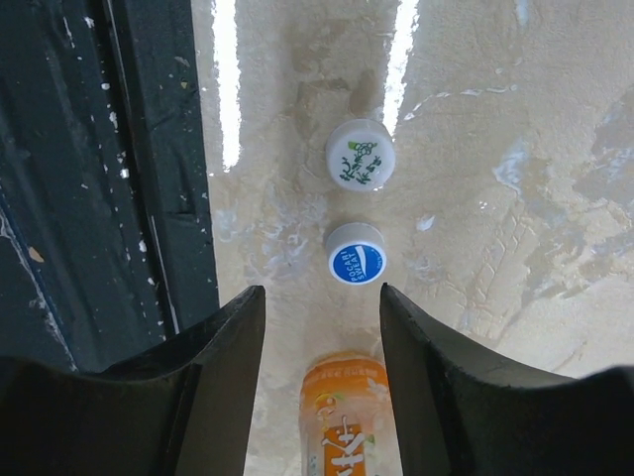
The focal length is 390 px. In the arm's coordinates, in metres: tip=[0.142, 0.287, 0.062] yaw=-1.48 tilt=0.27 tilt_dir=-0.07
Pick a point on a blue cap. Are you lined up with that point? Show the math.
Blue cap: at (357, 256)
Where the gripper would land: (317, 216)
Error right in the picture ≈ 0.019 m
Error up in the picture ≈ -0.014 m
Picture right, in the arm's axes = (cos(yaw), sin(yaw)) = (cos(-1.48), sin(-1.48)) = (0.091, -0.996)
Picture up, in the arm's axes = (-sin(yaw), cos(yaw)) = (0.996, 0.091)
Move = error right * picture right + error up * picture up = 0.019 * (0.091, -0.996) + (-0.014) * (0.996, 0.091) = (-0.012, -0.020) m
New position = tip + move = (0.142, 0.287) + (-0.012, -0.020) = (0.130, 0.267) m
Distance to move = sqrt((-0.012)^2 + (-0.020)^2) = 0.023 m
Lined up (within 0.02 m)? 0.023 >= 0.02, so no
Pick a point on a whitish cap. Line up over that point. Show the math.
Whitish cap: at (360, 155)
Where the gripper would land: (317, 216)
Error right in the picture ≈ 0.018 m
Error up in the picture ≈ 0.037 m
Picture right, in the arm's axes = (cos(yaw), sin(yaw)) = (cos(-1.48), sin(-1.48)) = (0.091, -0.996)
Picture up, in the arm's axes = (-sin(yaw), cos(yaw)) = (0.996, 0.091)
Move = error right * picture right + error up * picture up = 0.018 * (0.091, -0.996) + 0.037 * (0.996, 0.091) = (0.038, -0.015) m
New position = tip + move = (0.142, 0.287) + (0.038, -0.015) = (0.180, 0.272) m
Distance to move = sqrt(0.038^2 + (-0.015)^2) = 0.041 m
Already lined up (within 0.02 m)? 0.041 >= 0.02, so no
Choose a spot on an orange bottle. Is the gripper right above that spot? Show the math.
Orange bottle: at (347, 416)
Where the gripper would land: (317, 216)
Error right in the picture ≈ 0.015 m
Error up in the picture ≈ -0.103 m
Picture right, in the arm's axes = (cos(yaw), sin(yaw)) = (cos(-1.48), sin(-1.48)) = (0.091, -0.996)
Picture up, in the arm's axes = (-sin(yaw), cos(yaw)) = (0.996, 0.091)
Move = error right * picture right + error up * picture up = 0.015 * (0.091, -0.996) + (-0.103) * (0.996, 0.091) = (-0.101, -0.024) m
New position = tip + move = (0.142, 0.287) + (-0.101, -0.024) = (0.041, 0.263) m
Distance to move = sqrt((-0.101)^2 + (-0.024)^2) = 0.104 m
Lined up (within 0.02 m)? 0.104 >= 0.02, so no
